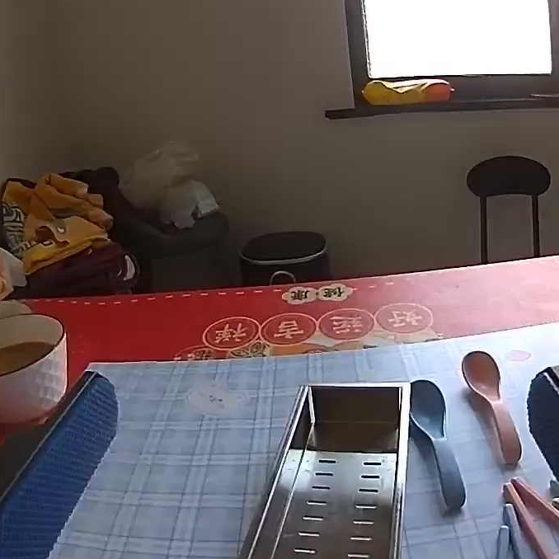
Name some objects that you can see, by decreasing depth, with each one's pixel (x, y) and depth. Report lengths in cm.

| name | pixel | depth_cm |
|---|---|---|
| black chair | [510, 175] | 137.1 |
| black chair | [155, 244] | 113.0 |
| pink spoon | [480, 370] | 47.3 |
| blue spoon | [428, 403] | 43.5 |

